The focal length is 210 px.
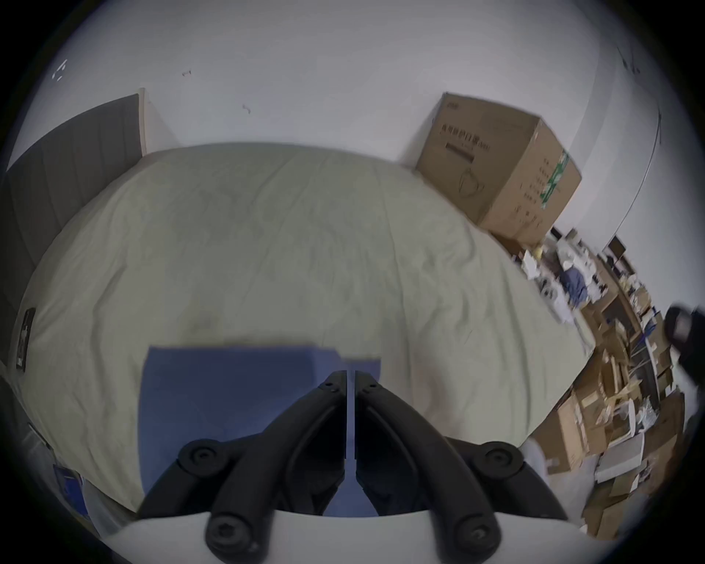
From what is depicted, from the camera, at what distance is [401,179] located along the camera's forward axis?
2.511ft

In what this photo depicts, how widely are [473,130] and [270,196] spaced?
0.83 metres

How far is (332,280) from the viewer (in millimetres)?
302

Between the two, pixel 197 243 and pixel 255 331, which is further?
pixel 197 243

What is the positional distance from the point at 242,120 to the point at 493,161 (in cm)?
106.7

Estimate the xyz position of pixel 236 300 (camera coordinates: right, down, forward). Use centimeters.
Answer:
(-14.7, 2.2, 23.8)

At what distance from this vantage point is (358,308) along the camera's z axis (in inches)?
10.98

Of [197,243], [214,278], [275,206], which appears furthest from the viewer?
[275,206]

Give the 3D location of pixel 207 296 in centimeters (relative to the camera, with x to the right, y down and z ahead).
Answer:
(-18.9, 1.7, 22.9)

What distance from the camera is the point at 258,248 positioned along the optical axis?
308 millimetres

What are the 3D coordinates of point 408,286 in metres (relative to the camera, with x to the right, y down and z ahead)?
(0.092, 0.005, 0.334)

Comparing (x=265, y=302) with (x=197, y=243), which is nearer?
(x=265, y=302)

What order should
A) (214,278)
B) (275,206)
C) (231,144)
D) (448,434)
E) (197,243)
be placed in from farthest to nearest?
(231,144), (275,206), (197,243), (214,278), (448,434)

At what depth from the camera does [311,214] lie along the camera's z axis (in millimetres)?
410

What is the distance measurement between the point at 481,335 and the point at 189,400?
41.2cm

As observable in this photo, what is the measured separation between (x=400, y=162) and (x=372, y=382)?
46.90 inches

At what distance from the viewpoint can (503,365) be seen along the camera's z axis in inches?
10.61

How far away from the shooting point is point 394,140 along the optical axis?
0.91m

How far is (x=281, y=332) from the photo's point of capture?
8.96 inches

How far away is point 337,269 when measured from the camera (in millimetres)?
319

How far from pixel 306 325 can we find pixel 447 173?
3.009 feet

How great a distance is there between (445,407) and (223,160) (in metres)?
0.86

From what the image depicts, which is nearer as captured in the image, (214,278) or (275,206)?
(214,278)
